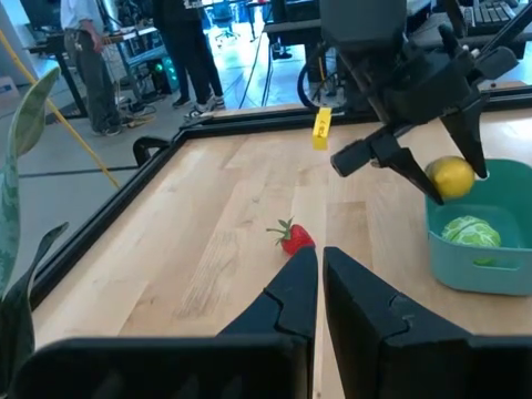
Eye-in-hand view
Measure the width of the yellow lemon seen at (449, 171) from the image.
3.6 cm
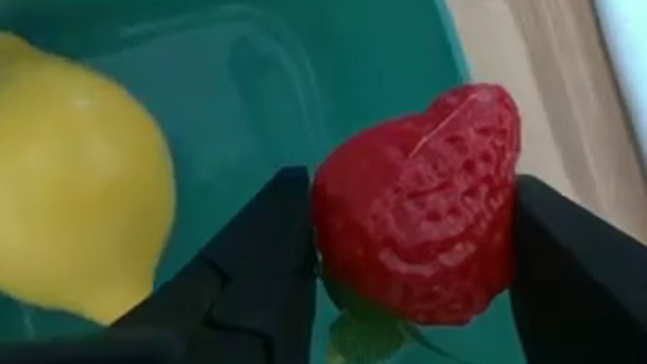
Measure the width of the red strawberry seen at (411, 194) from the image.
2.8 cm
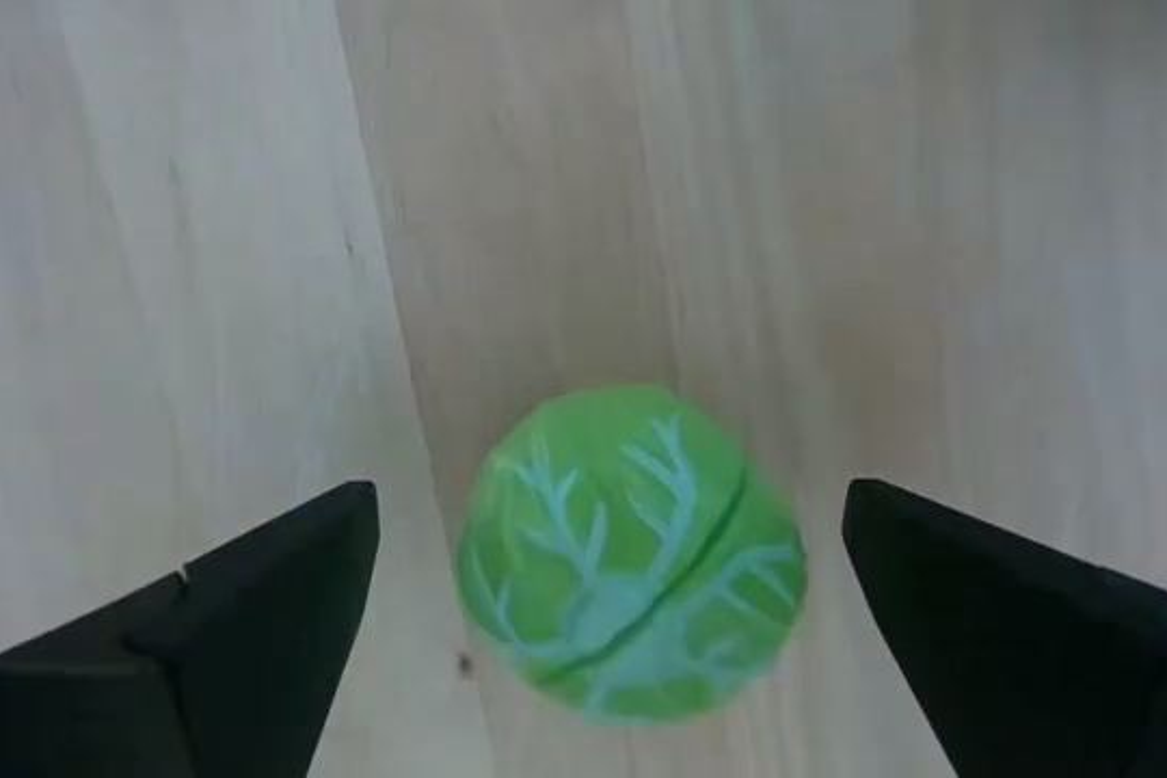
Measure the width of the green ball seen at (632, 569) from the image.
4.3 cm
